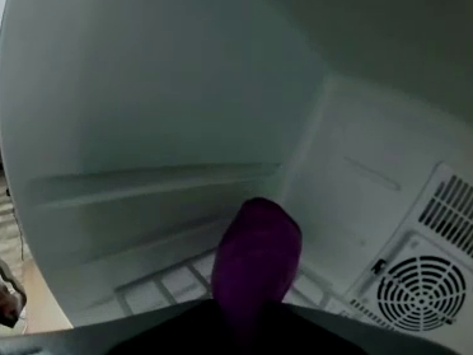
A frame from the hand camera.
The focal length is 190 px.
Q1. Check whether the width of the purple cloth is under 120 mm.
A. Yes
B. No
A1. A. Yes

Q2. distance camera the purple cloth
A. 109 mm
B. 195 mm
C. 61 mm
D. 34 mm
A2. A. 109 mm

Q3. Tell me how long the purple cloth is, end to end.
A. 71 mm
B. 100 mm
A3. A. 71 mm

